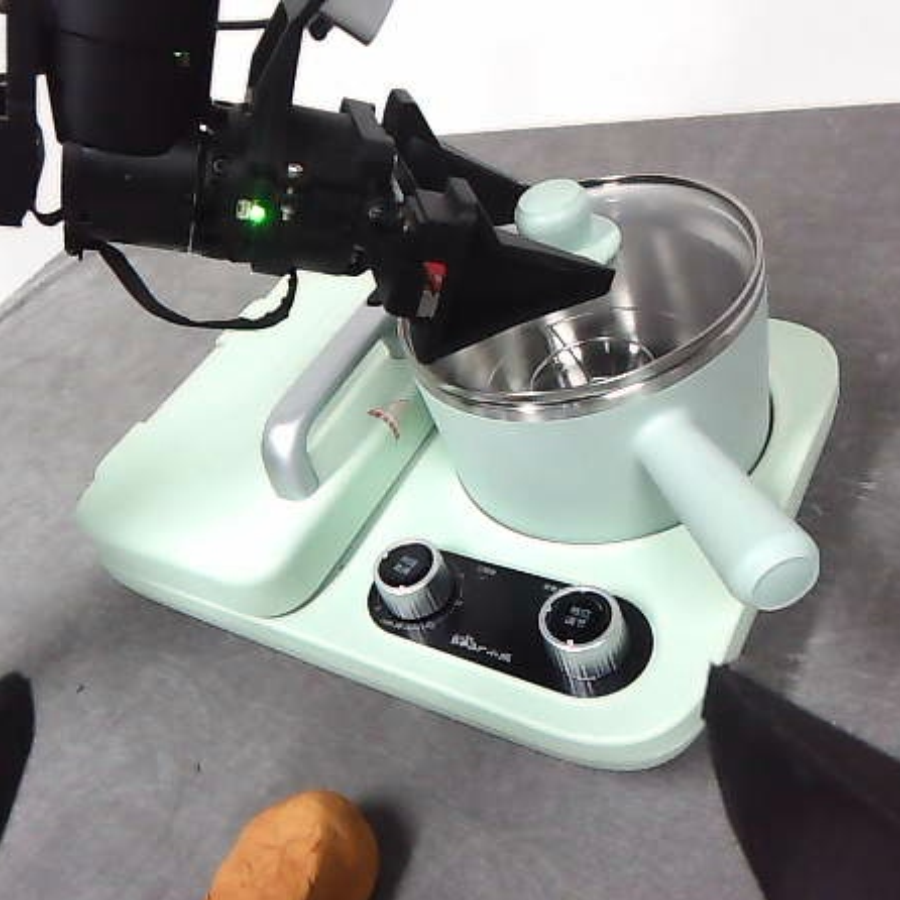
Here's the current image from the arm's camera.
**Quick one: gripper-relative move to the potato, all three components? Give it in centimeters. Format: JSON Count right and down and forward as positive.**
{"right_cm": -3.2, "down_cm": 20.7, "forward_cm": 17.6}

